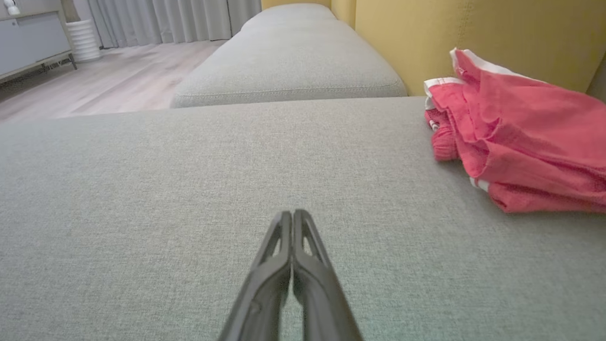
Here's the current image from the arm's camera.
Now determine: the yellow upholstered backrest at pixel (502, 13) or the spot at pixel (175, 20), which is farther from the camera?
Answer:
the spot at pixel (175, 20)
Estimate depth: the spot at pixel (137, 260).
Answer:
0.190 m
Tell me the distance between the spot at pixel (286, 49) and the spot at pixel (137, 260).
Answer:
0.763 m
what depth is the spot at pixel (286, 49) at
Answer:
0.839 m
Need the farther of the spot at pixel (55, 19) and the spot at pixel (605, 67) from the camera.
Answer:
the spot at pixel (55, 19)
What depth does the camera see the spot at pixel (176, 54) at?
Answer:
2.975 m
